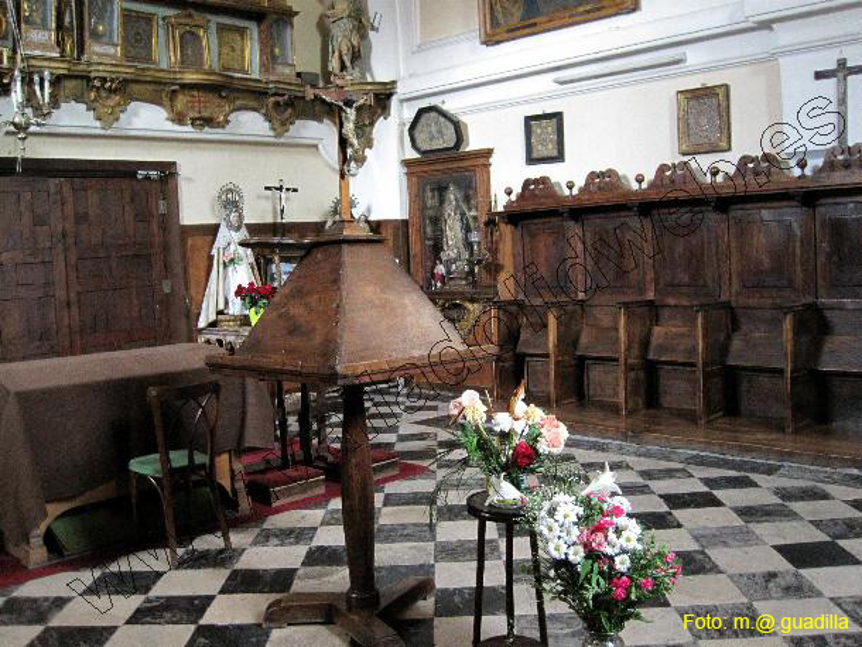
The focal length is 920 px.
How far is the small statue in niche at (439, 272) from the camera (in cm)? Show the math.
Edge pixels: (439, 258), (439, 289)
Real size ~ 32.0 cm
Size in the image = 289 - 258 = 31 px
Depth = focal length * real size / size in the image = 920 * 32.0 / 31 = 949.7 cm
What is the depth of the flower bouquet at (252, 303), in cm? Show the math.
Edge pixels: (273, 285), (251, 325)
Real size ~ 31.0 cm
Size in the image = sqrt((273 - 251)**2 + (325 - 285)**2) = 46 px
Depth = focal length * real size / size in the image = 920 * 31.0 / 46 = 620.0 cm
